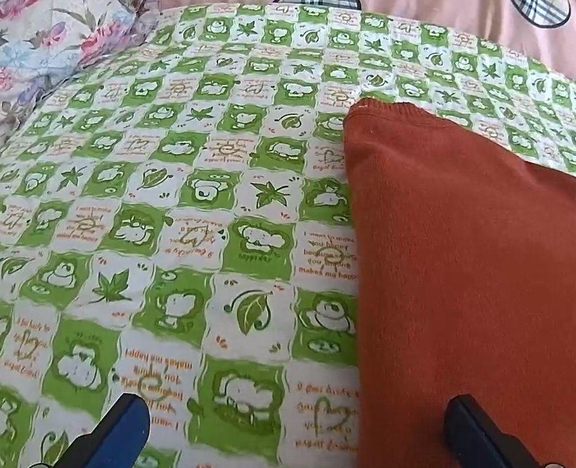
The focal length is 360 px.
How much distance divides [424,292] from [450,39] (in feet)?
1.404

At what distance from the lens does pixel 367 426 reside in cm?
11.3

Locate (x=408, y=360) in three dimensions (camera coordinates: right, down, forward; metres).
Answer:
(0.046, 0.047, 0.123)

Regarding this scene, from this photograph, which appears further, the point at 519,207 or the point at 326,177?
the point at 326,177

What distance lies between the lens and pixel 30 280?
0.593ft

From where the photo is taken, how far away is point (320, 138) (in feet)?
0.951

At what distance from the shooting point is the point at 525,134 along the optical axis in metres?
0.331

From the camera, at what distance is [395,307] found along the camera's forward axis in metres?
0.140

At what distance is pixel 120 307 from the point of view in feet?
0.568

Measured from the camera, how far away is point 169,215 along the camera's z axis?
0.223 meters

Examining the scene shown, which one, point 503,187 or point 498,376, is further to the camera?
point 503,187

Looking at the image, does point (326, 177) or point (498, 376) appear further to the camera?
point (326, 177)

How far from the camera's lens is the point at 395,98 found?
13.42 inches

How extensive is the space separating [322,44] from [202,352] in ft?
1.316

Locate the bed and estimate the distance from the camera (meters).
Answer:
(165, 229), 0.214 meters

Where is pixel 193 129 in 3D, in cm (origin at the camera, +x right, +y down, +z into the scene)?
(-8.1, -9.3, 29.6)

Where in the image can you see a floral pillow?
(25, 38)

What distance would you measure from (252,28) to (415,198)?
361mm

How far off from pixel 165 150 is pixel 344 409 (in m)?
0.233
